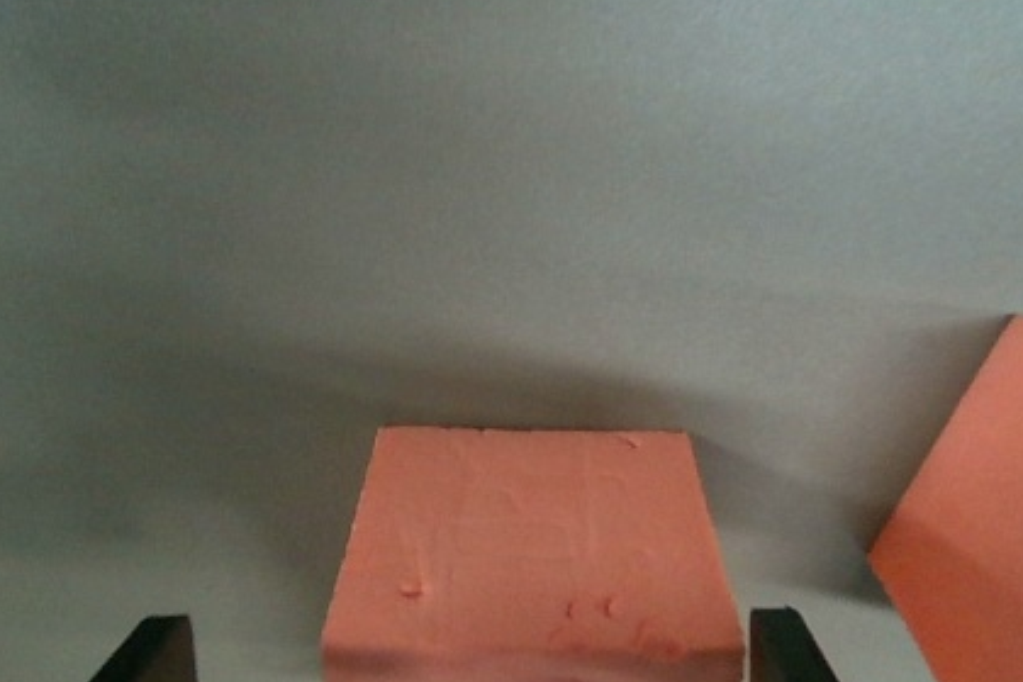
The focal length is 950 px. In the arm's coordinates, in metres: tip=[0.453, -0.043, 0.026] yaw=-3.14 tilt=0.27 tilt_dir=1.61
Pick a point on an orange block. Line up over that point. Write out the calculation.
Orange block: pixel (524, 634)
Going straight down, the gripper lands at: (473, 626)
Offset right in the image ≈ 0.009 m
Offset up in the image ≈ 0.017 m
Image right, in the arm's axes = (cos(yaw), sin(yaw)) = (cos(-3.14), sin(-3.14)) = (-1.000, -0.002)
Image up, in the arm's axes = (-sin(yaw), cos(yaw)) = (0.002, -1.000)
Move = offset right × image right + offset up × image up = 0.009 × (-1.000, -0.002) + 0.017 × (0.002, -1.000) = (-0.009, -0.017) m
Target = tip + move = (0.453, -0.043) + (-0.009, -0.017) = (0.444, -0.060) m
Distance to move = √((-0.009)² + (-0.017)²) = 0.019 m
Lined up already (within 0.02 m)? 0.019 < 0.02, so yes
